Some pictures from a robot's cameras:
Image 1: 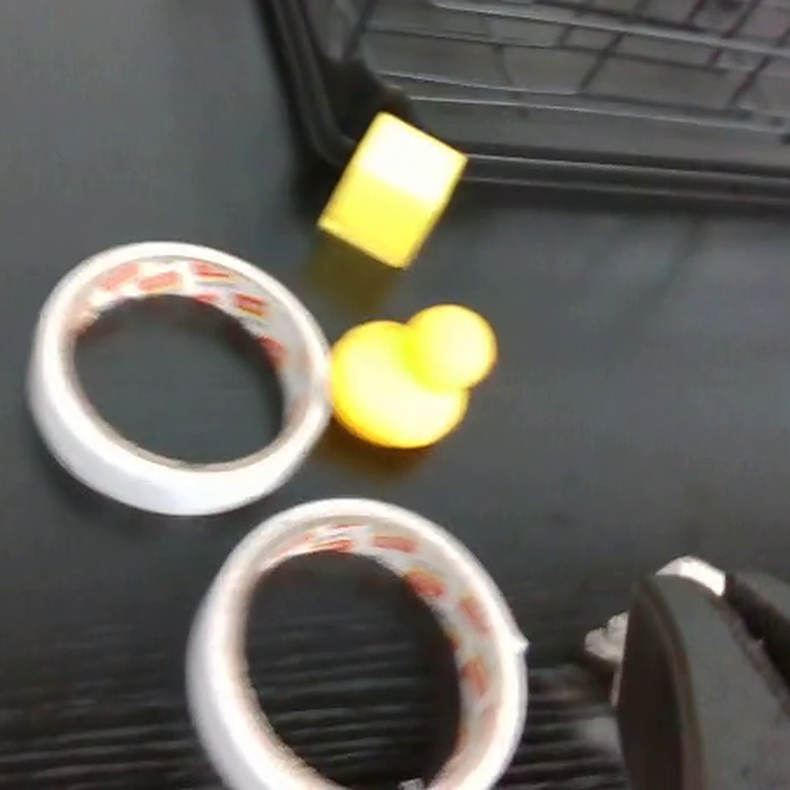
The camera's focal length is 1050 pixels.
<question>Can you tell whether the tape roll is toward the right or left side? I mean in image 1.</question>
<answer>Left.</answer>
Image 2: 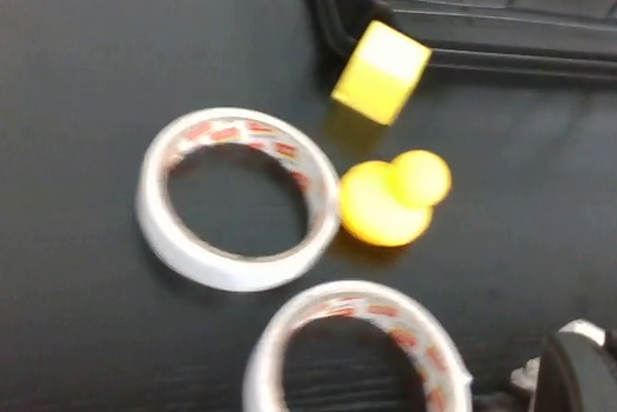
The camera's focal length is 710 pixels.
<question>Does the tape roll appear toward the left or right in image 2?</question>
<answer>Left.</answer>
